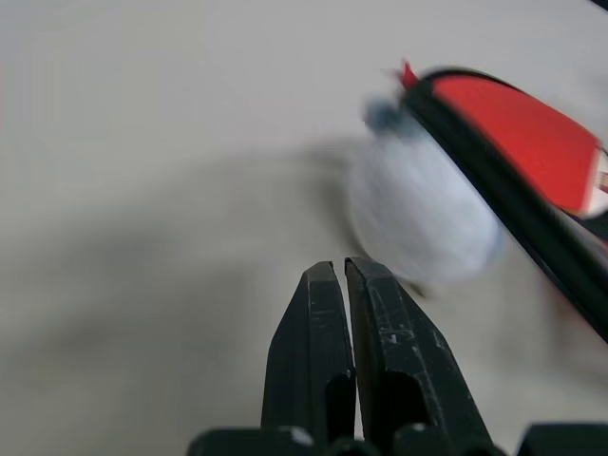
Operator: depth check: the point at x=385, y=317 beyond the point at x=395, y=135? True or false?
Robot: False.
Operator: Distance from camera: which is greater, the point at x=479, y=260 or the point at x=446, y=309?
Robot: The point at x=446, y=309.
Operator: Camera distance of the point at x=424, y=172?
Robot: About 14.3 cm from the camera.
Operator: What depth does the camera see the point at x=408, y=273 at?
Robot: Somewhere near 16.0 cm.
